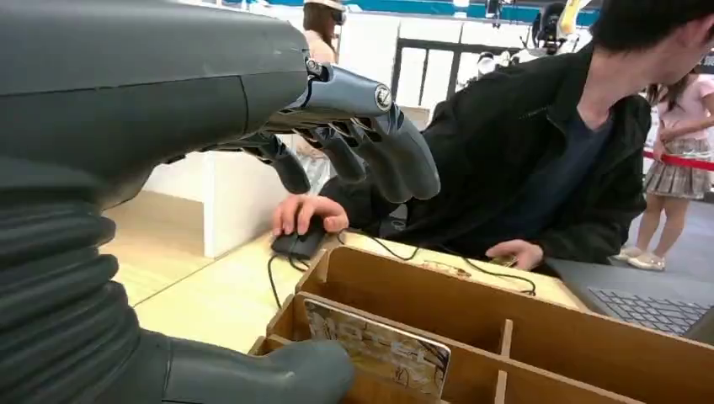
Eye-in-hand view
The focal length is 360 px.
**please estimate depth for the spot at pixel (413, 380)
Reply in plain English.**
0.137 m, roughly.

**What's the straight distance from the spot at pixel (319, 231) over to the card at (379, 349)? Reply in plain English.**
That's roughly 0.392 m.

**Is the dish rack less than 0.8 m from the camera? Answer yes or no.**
I can't answer that: there isn't a dish rack in the photo.

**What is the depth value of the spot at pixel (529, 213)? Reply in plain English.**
The depth is 0.686 m.

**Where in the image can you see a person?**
(539, 160)

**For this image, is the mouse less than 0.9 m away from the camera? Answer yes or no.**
yes

